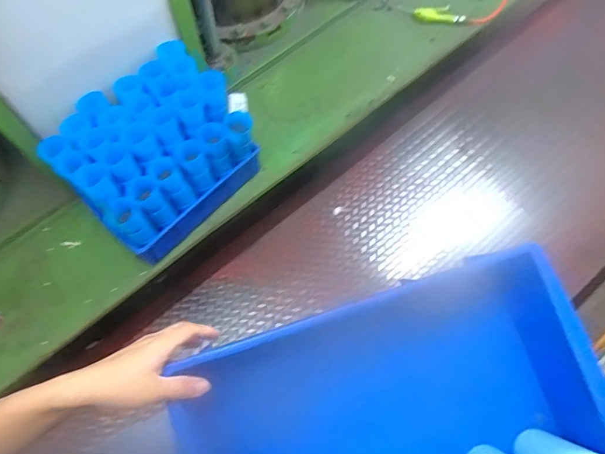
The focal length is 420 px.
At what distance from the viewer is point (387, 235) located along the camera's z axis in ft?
5.021

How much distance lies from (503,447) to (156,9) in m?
1.006

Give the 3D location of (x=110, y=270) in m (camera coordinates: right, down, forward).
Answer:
(-0.484, 0.110, 1.015)

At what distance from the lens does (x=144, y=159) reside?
0.882 meters

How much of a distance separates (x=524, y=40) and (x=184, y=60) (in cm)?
157.8

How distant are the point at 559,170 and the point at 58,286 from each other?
5.489ft

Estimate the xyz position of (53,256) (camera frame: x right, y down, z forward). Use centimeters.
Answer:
(-64.3, 7.6, 102.9)

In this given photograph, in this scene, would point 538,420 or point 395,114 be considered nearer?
point 538,420

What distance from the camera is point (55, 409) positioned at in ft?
1.154

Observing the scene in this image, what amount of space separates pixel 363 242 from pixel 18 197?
107.8 centimetres

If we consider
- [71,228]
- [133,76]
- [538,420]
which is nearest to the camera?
[538,420]

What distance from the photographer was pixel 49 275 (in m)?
1.009

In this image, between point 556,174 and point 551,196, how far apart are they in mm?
103

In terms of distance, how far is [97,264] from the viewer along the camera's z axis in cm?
102.7

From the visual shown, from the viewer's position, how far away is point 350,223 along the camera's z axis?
60.55 inches

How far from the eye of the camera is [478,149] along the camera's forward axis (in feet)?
5.439

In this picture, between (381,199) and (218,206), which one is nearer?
(218,206)

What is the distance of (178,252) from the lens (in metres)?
1.046

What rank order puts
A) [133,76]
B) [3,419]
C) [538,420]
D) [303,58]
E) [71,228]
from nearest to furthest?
[3,419], [538,420], [133,76], [71,228], [303,58]

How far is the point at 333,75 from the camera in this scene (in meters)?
1.323

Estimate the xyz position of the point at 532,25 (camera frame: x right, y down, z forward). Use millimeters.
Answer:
(975, -859, 1883)

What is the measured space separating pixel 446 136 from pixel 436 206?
30.5cm

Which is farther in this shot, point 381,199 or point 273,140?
point 381,199
